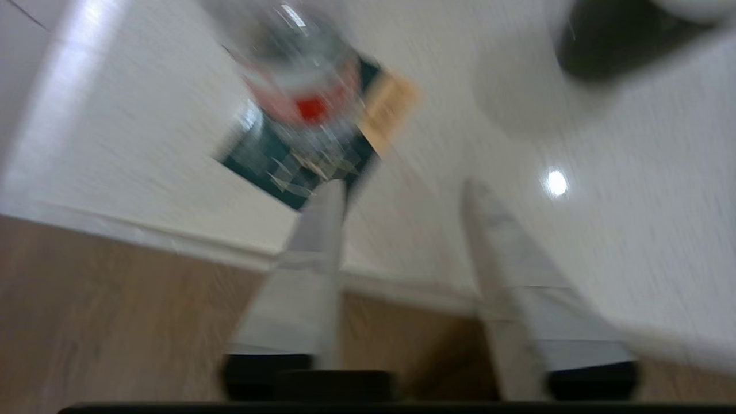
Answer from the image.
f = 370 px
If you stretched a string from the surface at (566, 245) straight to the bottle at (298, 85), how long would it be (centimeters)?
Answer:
roughly 20.6 centimeters
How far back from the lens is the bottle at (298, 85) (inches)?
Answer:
roughly 6.7 inches
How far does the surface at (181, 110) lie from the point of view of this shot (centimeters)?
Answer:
roughly 27.2 centimeters
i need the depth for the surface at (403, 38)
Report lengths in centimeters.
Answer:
roughly 29.0 centimeters
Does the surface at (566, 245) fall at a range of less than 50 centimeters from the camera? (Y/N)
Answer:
Y
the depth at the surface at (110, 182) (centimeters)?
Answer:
roughly 26.3 centimeters
